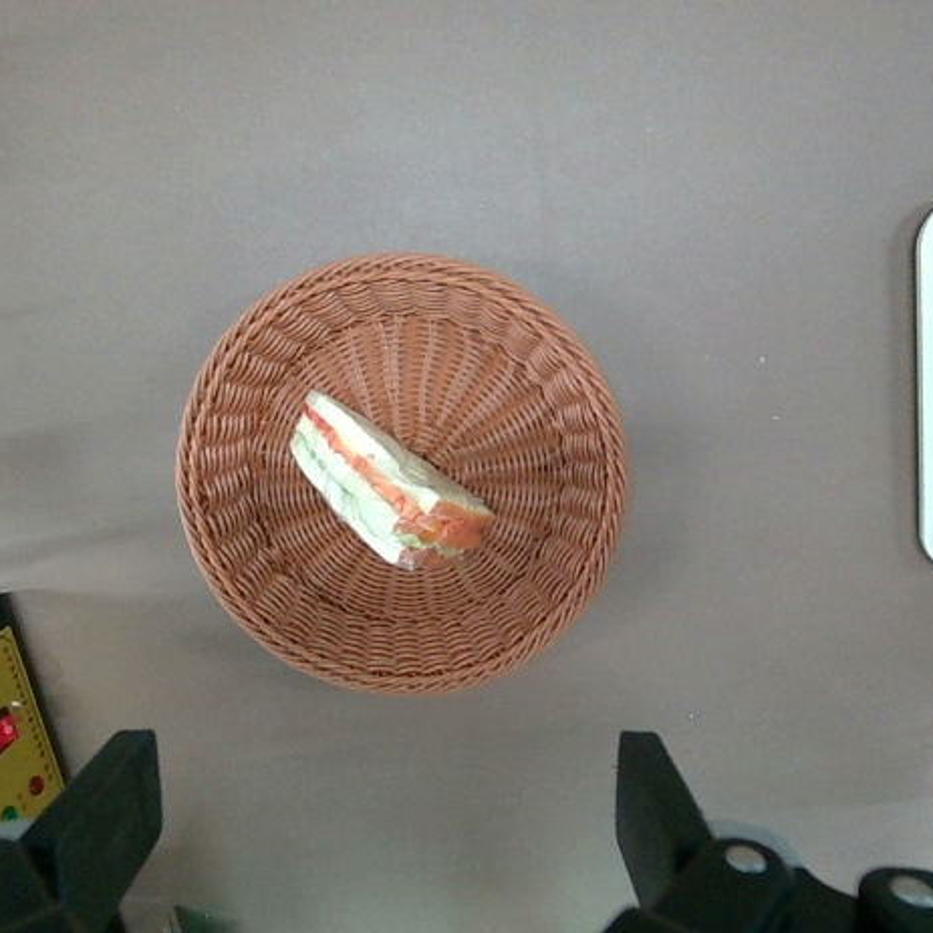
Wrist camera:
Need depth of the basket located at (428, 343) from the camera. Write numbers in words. Fifty-three centimetres
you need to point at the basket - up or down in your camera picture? Up
